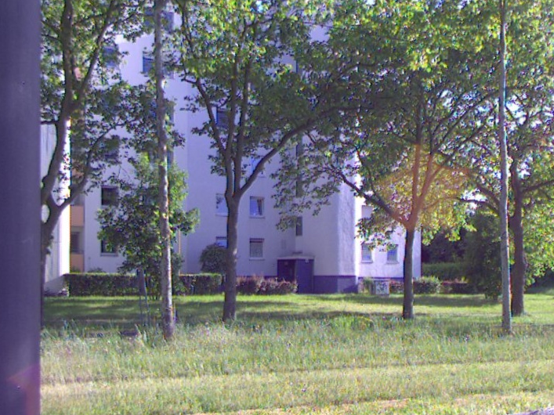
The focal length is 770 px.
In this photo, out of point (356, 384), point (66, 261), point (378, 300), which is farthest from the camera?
point (66, 261)

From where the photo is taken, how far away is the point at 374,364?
12.0 meters

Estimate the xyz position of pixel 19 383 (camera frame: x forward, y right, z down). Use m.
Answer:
(9.45, -3.20, 2.10)

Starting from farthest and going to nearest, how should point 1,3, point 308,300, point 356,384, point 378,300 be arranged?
1. point 378,300
2. point 308,300
3. point 356,384
4. point 1,3

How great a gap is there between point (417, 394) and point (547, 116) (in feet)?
78.1

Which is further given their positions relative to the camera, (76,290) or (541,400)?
(76,290)

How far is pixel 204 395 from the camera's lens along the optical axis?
27.4 feet

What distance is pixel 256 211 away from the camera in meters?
53.3

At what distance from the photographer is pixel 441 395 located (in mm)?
8588

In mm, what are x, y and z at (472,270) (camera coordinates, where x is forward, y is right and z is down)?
(48136, 12262, 3847)

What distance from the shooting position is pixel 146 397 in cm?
812

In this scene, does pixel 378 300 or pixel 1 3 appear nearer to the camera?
pixel 1 3

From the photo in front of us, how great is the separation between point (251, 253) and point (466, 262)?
14.4 m

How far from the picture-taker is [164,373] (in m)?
10.5

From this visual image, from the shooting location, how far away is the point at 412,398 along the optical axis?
8314 millimetres

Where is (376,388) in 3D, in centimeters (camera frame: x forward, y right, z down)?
(915, 120, 210)

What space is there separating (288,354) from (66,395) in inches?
206

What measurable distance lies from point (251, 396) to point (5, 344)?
6.60 meters

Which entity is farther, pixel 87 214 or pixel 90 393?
pixel 87 214

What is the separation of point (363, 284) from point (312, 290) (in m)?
10.4

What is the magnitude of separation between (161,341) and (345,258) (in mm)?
38224

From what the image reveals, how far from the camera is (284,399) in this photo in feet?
27.8

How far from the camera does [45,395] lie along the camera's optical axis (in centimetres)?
792
